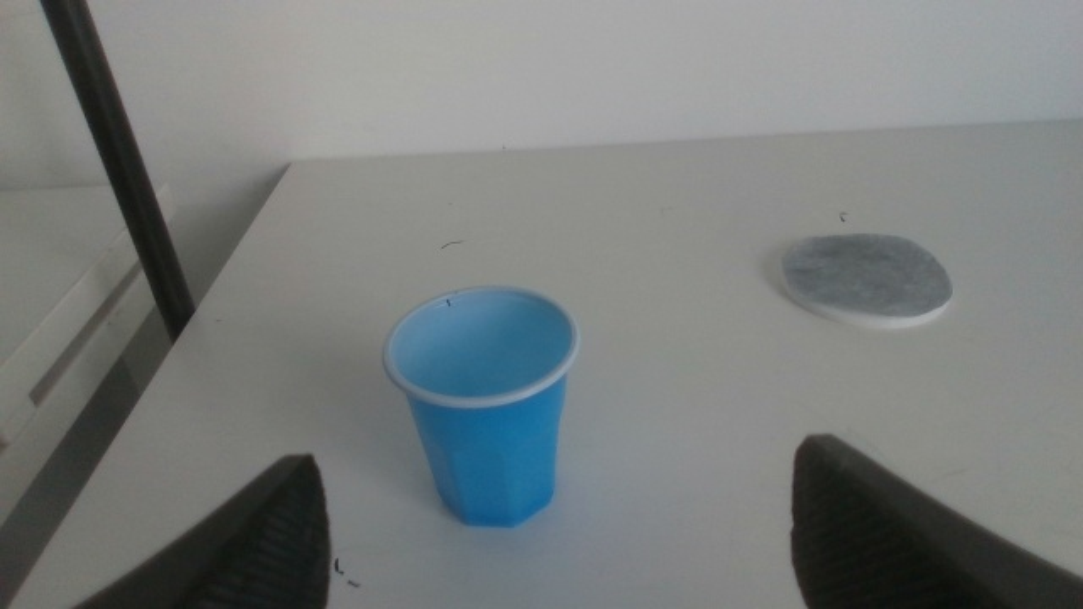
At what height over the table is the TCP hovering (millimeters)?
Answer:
The tips are 155 millimeters up.
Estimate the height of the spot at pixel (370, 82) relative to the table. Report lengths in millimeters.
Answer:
It's 63 millimeters up.
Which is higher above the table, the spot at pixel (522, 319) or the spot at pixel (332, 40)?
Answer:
It's the spot at pixel (332, 40).
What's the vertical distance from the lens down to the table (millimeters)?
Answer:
The camera is at 247 millimeters.
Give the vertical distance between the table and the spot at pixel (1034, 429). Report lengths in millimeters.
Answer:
Its height is 0 millimeters.
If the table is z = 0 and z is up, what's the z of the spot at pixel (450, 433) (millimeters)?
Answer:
It's 56 millimeters up.
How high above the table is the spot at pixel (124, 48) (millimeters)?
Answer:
It's 100 millimeters up.
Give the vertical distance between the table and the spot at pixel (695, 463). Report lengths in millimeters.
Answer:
Its height is 0 millimeters.
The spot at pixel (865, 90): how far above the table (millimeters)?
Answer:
It's 34 millimeters up.
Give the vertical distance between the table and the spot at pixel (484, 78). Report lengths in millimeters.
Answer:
It's 61 millimeters up.
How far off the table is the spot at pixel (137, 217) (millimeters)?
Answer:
It's 54 millimeters up.
